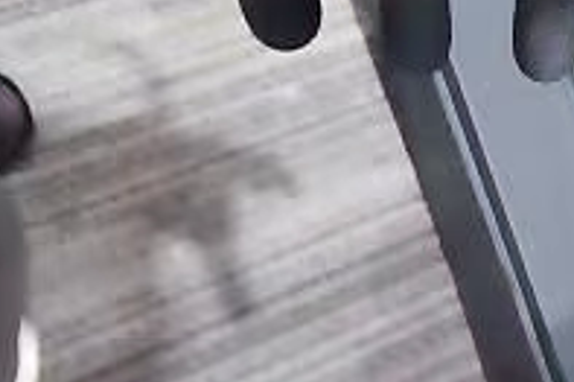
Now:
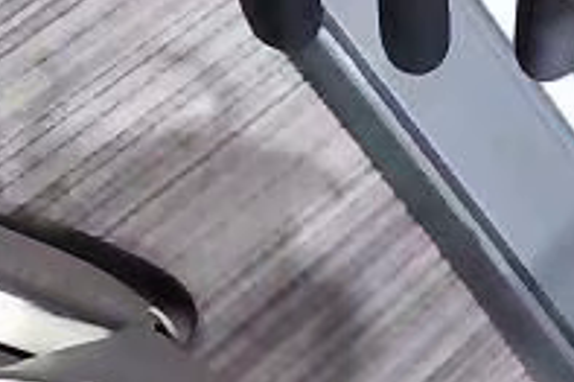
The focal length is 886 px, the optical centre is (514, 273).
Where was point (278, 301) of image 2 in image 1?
[296, 292]
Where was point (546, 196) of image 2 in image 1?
out of view
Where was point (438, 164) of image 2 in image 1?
[498, 211]
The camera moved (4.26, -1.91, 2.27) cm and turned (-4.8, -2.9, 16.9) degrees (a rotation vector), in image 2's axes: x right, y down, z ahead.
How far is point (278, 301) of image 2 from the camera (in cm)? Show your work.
In image 1: (296, 292)
Lens distortion: small
Corrected for the turn = (296, 292) rotated by (4.8, 2.9, -16.9) degrees = (347, 274)
Parallax in x = 347 - 278 = 69 px
Pixels from centre = 347 - 514 = -167 px
Depth = (focal length * move right - pixels from centre * move ahead) / parallax = (886 * 4.26 - (-167) * 2.27) / 69 = (3774.36 - (-379.09)) / 69 = 4153.45 / 69 = 60.2 cm
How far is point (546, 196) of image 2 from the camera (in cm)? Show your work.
In image 1: out of view, so can't triangulate
Depth by eye ≈ 52.4 cm
